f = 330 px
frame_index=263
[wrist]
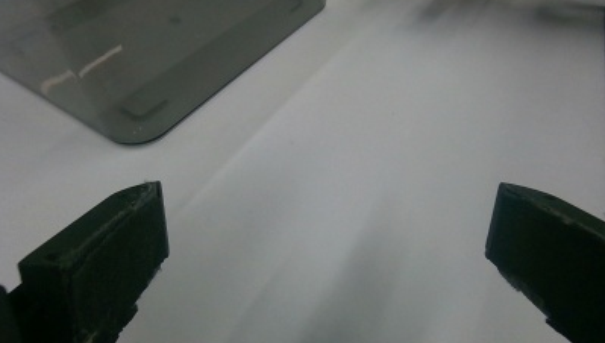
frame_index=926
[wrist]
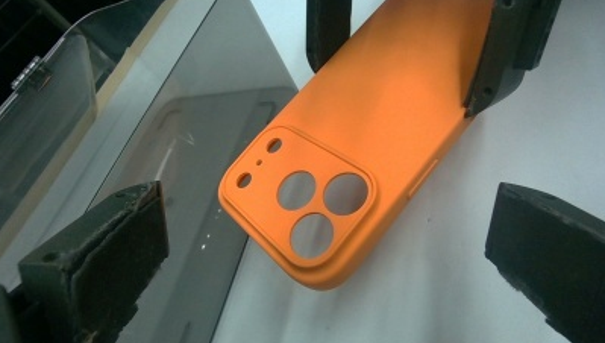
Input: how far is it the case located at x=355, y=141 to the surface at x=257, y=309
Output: 11 centimeters
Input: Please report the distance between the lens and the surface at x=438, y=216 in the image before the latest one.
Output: 18 centimeters
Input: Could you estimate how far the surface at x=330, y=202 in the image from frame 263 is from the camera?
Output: 17 centimeters
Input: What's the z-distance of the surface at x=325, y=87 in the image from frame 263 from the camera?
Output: 23 centimeters
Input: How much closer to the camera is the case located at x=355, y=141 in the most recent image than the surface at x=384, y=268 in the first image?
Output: 2 centimeters
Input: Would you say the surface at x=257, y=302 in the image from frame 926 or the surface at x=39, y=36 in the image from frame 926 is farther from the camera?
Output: the surface at x=39, y=36 in the image from frame 926
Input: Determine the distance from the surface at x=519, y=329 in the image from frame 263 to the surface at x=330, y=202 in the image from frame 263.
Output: 10 centimeters
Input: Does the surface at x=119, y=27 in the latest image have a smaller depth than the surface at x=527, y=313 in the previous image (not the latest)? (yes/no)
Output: no
